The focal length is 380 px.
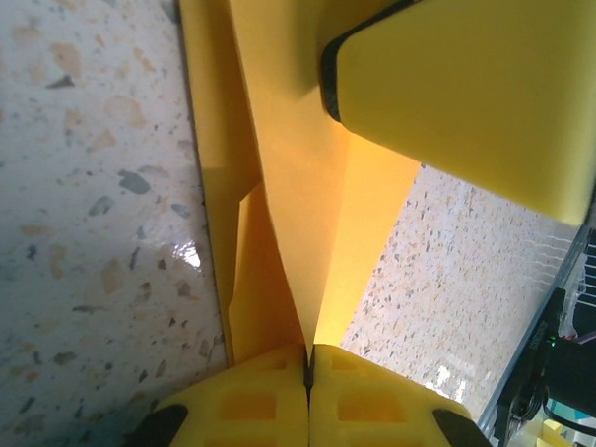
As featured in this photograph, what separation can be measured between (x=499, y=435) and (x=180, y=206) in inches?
15.80

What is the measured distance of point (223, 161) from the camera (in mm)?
67

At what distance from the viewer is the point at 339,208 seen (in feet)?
0.298

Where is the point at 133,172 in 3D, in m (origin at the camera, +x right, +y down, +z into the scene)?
(-0.025, -0.008, 0.059)

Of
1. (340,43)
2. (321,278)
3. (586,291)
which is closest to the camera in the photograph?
(340,43)

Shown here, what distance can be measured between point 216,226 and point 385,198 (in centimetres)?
5.7

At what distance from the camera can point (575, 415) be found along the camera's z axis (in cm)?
38.6

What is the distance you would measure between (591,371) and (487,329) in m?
0.199

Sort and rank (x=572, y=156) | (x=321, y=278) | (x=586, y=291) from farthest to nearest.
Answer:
1. (x=586, y=291)
2. (x=321, y=278)
3. (x=572, y=156)

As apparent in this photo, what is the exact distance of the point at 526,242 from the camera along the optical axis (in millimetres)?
273

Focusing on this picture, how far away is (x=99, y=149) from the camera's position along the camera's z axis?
0.178 feet

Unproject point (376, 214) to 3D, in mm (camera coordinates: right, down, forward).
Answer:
(22, -3, 108)

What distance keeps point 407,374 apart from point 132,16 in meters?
0.156

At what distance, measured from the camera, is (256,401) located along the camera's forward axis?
70mm

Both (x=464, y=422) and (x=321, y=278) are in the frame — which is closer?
(x=464, y=422)

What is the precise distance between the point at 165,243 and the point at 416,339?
4.88 inches

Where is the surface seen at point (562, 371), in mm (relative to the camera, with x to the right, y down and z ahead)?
(255, 143, 361)

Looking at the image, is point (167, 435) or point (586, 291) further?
point (586, 291)

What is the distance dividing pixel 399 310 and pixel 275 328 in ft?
0.230

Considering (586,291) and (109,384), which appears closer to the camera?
(109,384)

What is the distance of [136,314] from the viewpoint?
0.210ft

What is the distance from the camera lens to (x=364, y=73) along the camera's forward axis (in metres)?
0.060

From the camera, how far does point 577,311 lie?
635 mm
